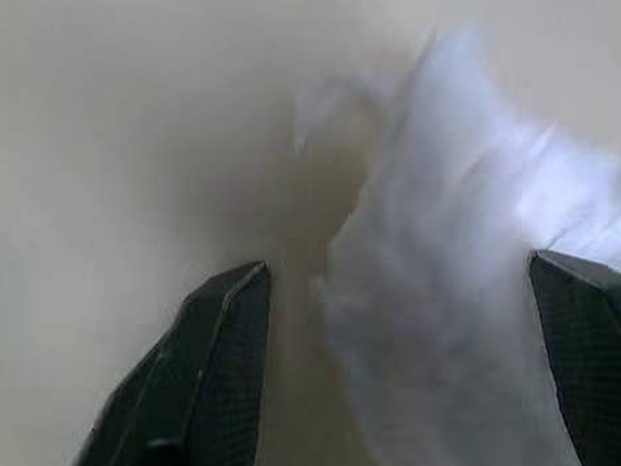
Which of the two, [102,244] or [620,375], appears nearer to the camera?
[620,375]

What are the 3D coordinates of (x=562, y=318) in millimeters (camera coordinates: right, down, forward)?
(40, 13, 81)

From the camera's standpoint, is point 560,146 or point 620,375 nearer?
point 620,375

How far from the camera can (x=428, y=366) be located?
92 millimetres

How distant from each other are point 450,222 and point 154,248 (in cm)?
5.5

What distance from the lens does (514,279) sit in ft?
0.304

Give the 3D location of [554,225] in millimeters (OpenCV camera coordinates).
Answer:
(46, -1, 97)

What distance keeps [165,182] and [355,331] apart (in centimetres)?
4.7

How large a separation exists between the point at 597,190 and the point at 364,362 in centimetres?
5.9

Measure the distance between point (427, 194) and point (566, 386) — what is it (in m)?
0.039

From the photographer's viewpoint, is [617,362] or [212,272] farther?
[212,272]

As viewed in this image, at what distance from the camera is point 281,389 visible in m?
0.097

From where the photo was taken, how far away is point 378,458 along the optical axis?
0.095 meters

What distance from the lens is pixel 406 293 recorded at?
93 mm

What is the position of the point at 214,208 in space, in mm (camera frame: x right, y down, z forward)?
(-19, -5, 107)

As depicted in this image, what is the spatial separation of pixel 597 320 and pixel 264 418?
0.058 metres

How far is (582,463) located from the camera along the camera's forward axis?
75 millimetres

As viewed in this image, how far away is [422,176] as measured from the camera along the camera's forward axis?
0.312ft

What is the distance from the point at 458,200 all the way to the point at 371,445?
0.155 feet

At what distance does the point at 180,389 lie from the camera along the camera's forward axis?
64 millimetres

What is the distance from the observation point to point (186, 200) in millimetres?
106
